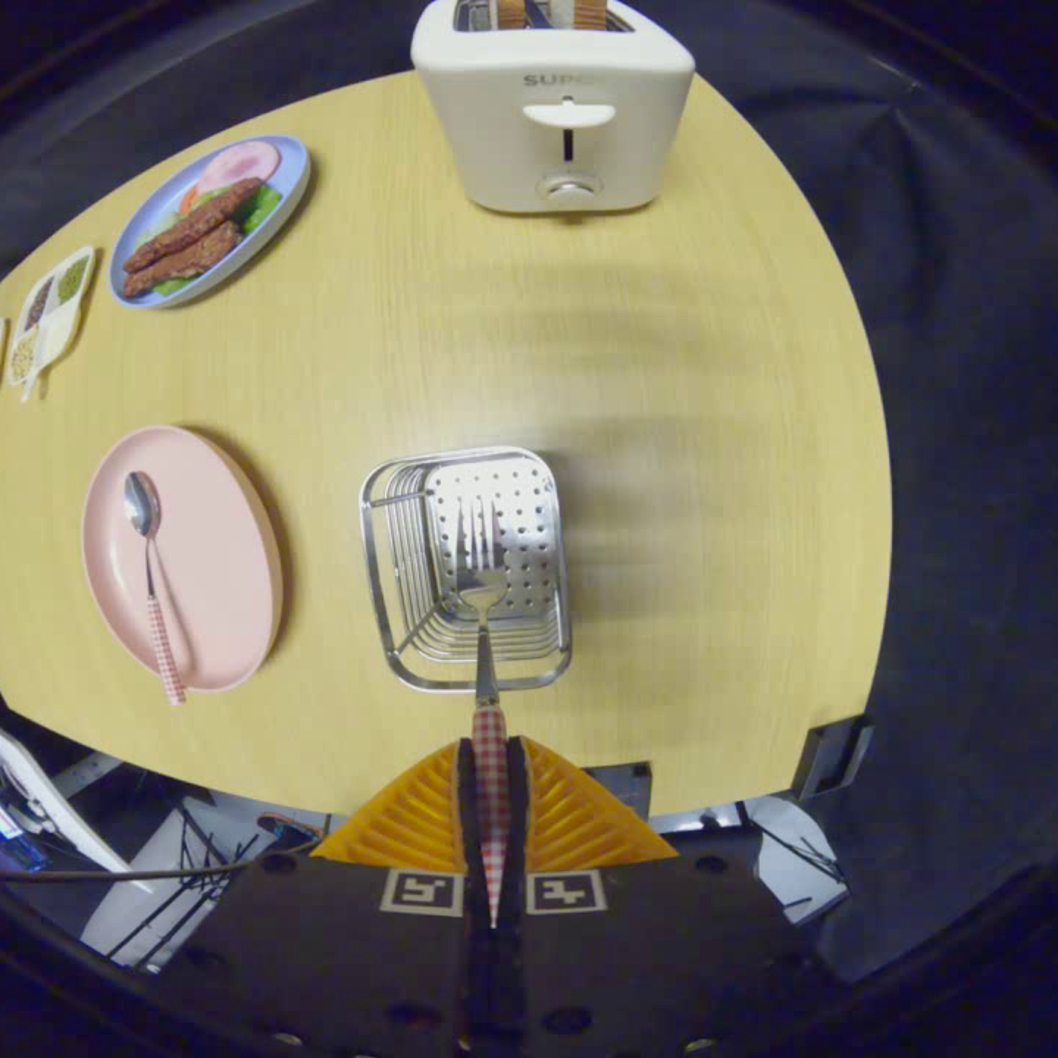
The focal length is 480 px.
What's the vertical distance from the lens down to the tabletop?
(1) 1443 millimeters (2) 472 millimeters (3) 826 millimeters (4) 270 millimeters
4
